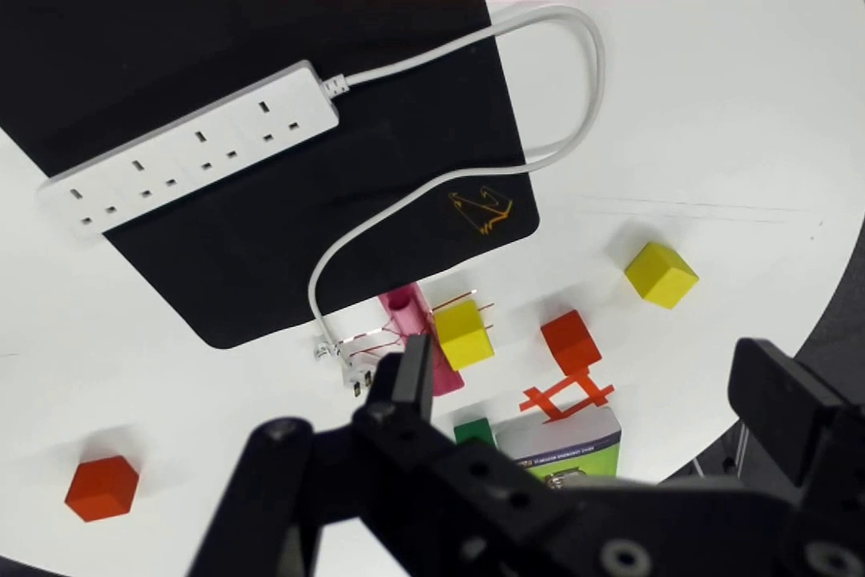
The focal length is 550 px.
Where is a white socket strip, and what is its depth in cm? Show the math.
Pixel: (201, 144)
Endpoints: (58, 215), (324, 91)
Size in the image = sqrt((324 - 58)**2 + (215 - 91)**2) = 293 px
Real size ~ 23.3 cm
Distance from the camera = focal length * real size / size in the image = 550 * 23.3 / 293 = 43.7 cm
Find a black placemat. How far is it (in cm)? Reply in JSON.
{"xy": [249, 272], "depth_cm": 52.8}
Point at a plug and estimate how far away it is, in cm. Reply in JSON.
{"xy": [356, 373], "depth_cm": 64.5}
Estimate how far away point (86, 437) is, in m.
0.623
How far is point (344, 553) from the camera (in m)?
0.913
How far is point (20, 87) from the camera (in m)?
0.392
